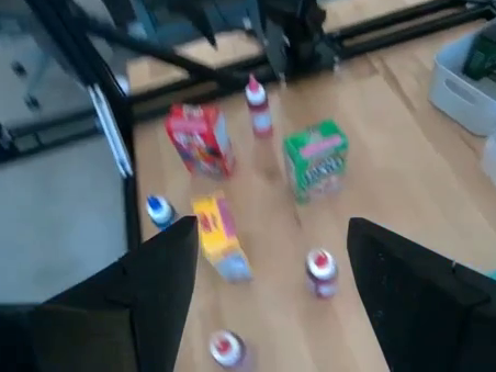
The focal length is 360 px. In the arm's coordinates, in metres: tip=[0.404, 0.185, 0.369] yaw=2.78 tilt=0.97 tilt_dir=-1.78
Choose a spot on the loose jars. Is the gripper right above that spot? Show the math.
Loose jars: at (318, 269)
Where the gripper would land: (320, 366)
Gap right in the picture ≈ 0.012 m
Gap up in the picture ≈ 0.085 m
Picture right, in the arm's axes = (cos(yaw), sin(yaw)) = (cos(2.78), sin(2.78)) = (-0.935, 0.354)
Picture up, in the arm's axes = (-sin(yaw), cos(yaw)) = (-0.354, -0.935)
Move = gap right × picture right + gap up × picture up = 0.012 × (-0.935, 0.354) + 0.085 × (-0.354, -0.935) = (-0.041, -0.075) m
Target = tip + move = (0.404, 0.185) + (-0.041, -0.075) = (0.363, 0.110) m
Length of the move = √((-0.041)² + (-0.075)²) = 0.085 m
Lined up (within 0.02 m)? 0.085 ≥ 0.02, so no
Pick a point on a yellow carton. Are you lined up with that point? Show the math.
Yellow carton: at (213, 227)
Where the gripper would land: (320, 366)
Gap right in the picture ≈ -0.099 m
Gap up in the picture ≈ 0.128 m
Picture right, in the arm's axes = (cos(yaw), sin(yaw)) = (cos(2.78), sin(2.78)) = (-0.935, 0.354)
Picture up, in the arm's axes = (-sin(yaw), cos(yaw)) = (-0.354, -0.935)
Move = gap right × picture right + gap up × picture up = -0.099 × (-0.935, 0.354) + 0.128 × (-0.354, -0.935) = (0.047, -0.155) m
Target = tip + move = (0.404, 0.185) + (0.047, -0.155) = (0.451, 0.030) m
Length of the move = √(0.047² + (-0.155)²) = 0.162 m
Lined up (within 0.02 m)? 0.162 ≥ 0.02, so no
